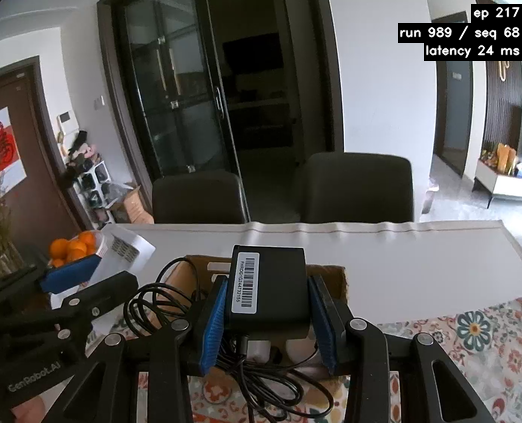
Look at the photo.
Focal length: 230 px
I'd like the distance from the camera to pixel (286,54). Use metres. 1.25
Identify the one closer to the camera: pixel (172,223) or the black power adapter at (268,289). black power adapter at (268,289)
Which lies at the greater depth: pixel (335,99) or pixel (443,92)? pixel (443,92)
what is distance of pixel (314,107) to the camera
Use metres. 1.38
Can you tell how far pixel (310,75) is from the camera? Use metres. 1.27
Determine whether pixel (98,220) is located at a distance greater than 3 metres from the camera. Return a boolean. False
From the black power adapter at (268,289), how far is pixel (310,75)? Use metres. 1.50
